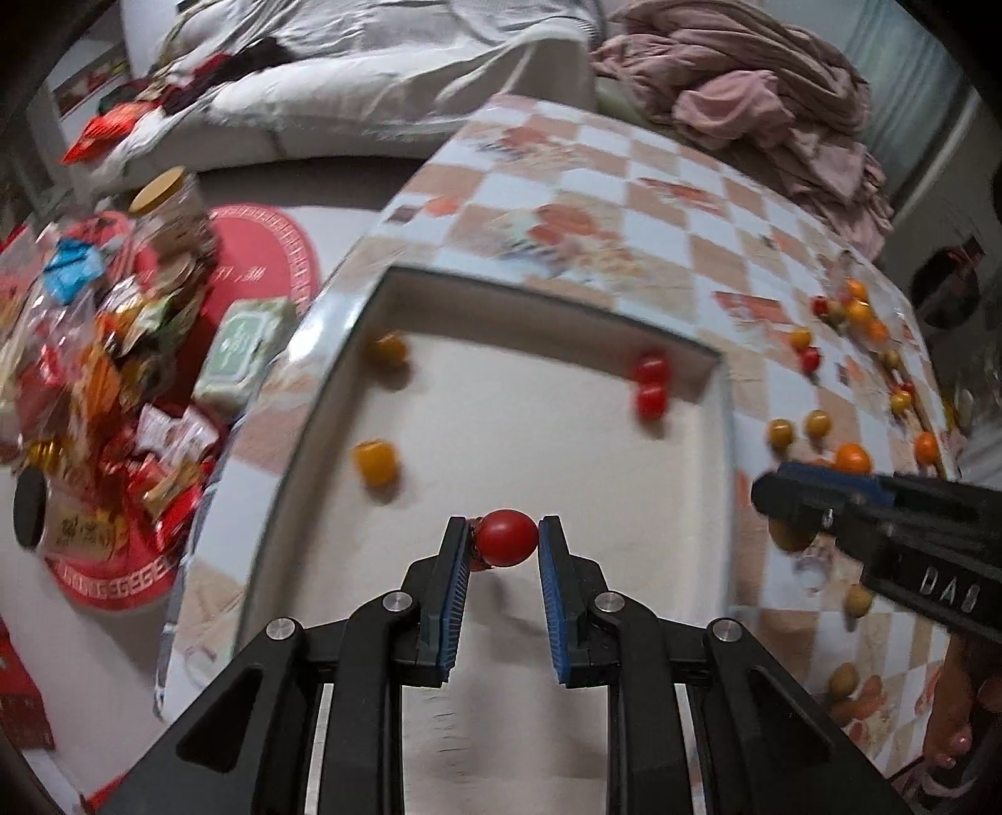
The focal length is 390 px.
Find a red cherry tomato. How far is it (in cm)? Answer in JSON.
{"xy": [506, 536], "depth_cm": 12.5}
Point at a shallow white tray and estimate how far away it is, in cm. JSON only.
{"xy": [513, 403], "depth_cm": 21.1}
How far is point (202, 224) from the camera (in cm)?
44.1
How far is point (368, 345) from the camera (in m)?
0.199
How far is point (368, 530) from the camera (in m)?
0.173
